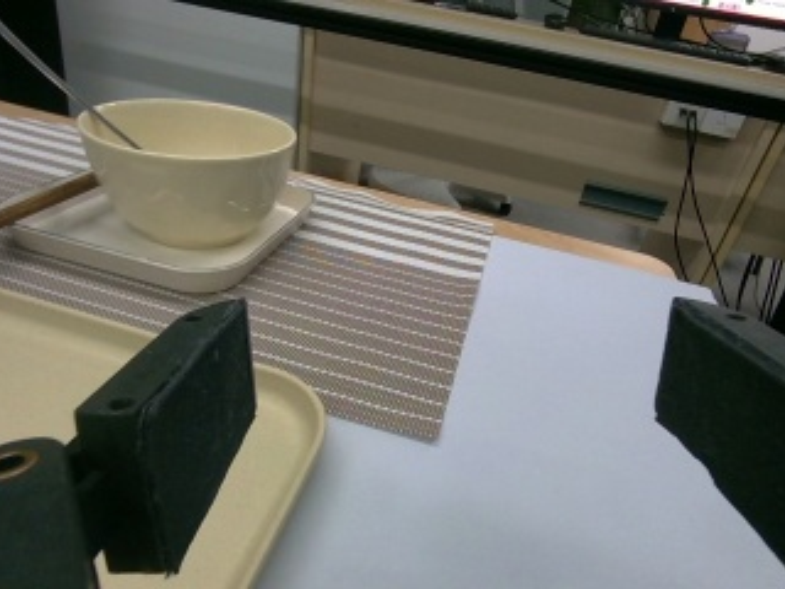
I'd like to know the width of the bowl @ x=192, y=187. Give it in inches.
Around 4.0 in across.
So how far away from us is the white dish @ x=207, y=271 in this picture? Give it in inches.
The depth is 10.9 in.
